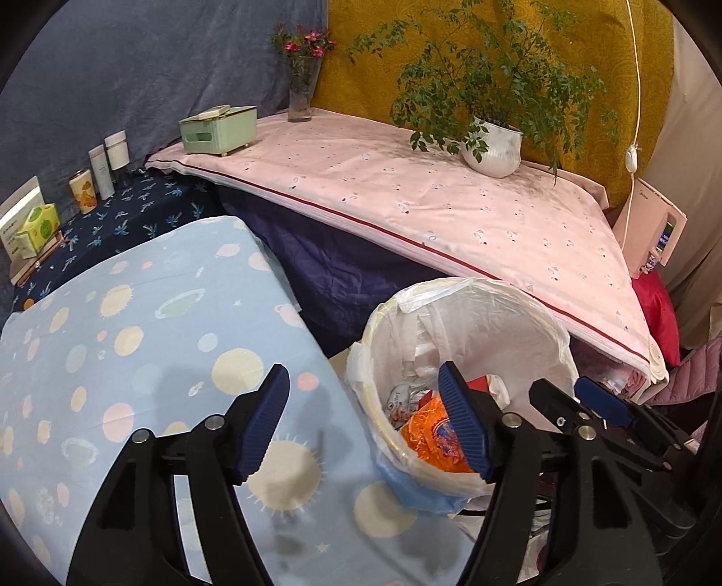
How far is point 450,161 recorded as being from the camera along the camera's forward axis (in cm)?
64.5

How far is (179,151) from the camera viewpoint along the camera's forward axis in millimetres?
632

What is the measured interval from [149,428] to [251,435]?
21.5cm

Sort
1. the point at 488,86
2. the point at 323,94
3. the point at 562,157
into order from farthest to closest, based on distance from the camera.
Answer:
the point at 323,94 > the point at 562,157 > the point at 488,86

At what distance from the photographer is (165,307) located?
0.928 ft

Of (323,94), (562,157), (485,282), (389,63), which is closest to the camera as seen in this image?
(485,282)

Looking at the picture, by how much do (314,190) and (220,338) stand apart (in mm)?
279

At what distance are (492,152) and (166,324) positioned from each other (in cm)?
71.1

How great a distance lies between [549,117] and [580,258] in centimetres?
30.8

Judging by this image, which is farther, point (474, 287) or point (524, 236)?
point (524, 236)

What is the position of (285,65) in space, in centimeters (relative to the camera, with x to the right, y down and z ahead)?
(-32.4, -96.7, 85.0)

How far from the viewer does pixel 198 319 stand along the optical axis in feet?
0.911

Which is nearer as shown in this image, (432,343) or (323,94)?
(432,343)

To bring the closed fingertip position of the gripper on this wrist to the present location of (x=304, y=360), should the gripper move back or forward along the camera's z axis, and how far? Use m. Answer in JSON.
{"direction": "forward", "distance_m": 0.126}

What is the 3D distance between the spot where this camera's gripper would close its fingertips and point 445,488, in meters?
0.134

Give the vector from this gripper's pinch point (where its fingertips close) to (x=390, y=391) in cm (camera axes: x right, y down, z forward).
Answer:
(4.6, 12.5, 29.9)

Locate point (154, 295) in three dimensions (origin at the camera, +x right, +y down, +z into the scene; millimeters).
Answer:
(-276, 4, 294)

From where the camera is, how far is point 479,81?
466 millimetres

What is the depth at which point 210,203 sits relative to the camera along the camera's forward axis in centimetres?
70.6

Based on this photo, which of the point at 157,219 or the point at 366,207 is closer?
the point at 366,207

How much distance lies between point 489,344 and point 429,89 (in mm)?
526

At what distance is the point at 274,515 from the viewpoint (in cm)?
15.2

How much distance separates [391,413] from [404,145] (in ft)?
2.221

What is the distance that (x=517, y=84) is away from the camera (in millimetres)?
399

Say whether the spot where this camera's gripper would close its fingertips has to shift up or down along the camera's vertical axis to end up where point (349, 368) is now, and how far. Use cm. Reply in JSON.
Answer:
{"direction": "down", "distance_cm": 3.2}

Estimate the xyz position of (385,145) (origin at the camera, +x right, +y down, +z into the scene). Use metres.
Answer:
(0.062, -0.397, 0.676)

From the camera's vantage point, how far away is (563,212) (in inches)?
20.50
